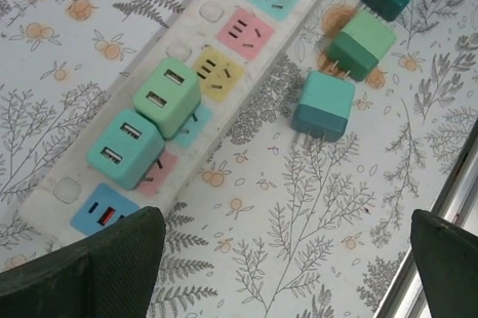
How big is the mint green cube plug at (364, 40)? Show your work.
Actual size ≈ 5.2 cm
Edges: (341, 69), (380, 20)
Size in the image = √((380 - 341)² + (69 - 20)²) = 63 px
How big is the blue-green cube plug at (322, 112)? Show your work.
Actual size ≈ 5.0 cm
Edges: (314, 137), (334, 76)
Size in the image = √((334 - 314)² + (137 - 76)²) = 64 px
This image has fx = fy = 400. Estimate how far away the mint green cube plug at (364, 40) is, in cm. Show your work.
Depth = focal length × actual size / size in the image = 400 × 5.2 / 63 = 33.0 cm
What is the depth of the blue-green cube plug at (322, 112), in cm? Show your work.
Depth = focal length × actual size / size in the image = 400 × 5.0 / 64 = 31.2 cm
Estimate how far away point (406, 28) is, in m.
0.371
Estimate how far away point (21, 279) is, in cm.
8.0
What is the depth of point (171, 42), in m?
0.297
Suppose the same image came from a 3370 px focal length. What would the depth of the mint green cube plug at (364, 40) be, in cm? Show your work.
Depth = focal length × actual size / size in the image = 3370 × 5.2 / 63 = 278.2 cm
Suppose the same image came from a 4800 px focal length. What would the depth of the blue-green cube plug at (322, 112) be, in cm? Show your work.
Depth = focal length × actual size / size in the image = 4800 × 5.0 / 64 = 375.0 cm
